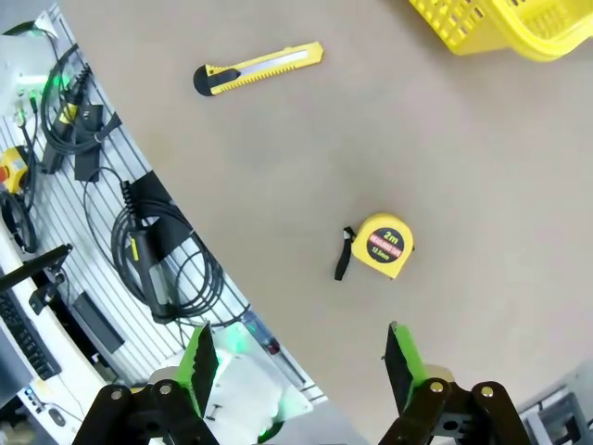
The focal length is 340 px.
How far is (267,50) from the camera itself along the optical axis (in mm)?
327

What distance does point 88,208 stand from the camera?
58.9 centimetres

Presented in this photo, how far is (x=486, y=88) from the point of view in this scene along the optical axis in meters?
0.295

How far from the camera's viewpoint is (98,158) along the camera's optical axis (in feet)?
1.830

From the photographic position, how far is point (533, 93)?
0.932 ft

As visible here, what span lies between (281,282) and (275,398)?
31.2cm

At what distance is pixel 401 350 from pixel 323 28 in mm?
324

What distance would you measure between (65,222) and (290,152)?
1.852 ft

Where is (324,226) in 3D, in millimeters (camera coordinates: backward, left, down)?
(-367, -31, -3)

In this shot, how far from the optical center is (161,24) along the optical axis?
335 mm

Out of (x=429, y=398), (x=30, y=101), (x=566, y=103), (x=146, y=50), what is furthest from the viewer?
(x=30, y=101)

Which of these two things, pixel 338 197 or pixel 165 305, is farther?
pixel 165 305

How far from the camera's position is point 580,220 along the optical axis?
1.006 ft

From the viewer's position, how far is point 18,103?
1.604 ft

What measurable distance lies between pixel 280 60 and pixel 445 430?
0.341m

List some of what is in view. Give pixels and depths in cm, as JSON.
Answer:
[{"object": "tape measure", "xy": [385, 245], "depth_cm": 33.9}]

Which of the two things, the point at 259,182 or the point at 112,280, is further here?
the point at 112,280

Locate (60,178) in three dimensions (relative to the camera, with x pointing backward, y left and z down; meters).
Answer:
(-0.586, 0.501, -0.109)
